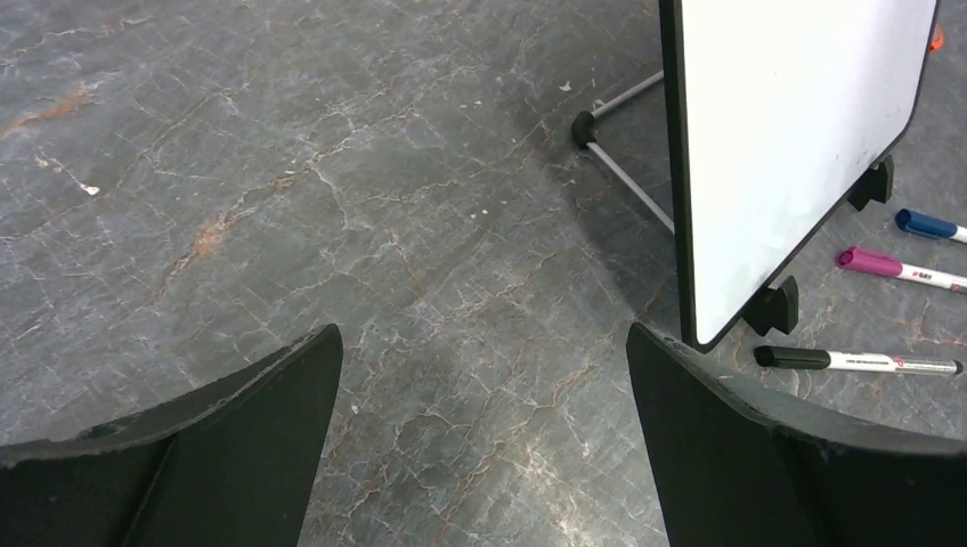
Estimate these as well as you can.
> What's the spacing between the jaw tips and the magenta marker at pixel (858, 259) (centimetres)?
29
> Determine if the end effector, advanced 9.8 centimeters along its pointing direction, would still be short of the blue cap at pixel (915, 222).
Yes.
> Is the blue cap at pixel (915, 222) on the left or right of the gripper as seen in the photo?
right
